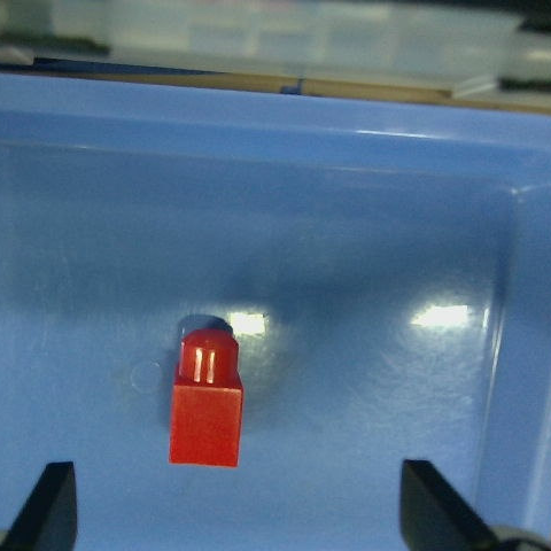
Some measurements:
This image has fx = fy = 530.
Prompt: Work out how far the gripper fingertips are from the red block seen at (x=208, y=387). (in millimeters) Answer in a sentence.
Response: The red block seen at (x=208, y=387) is located 70 millimetres from the end effector's fingertips.

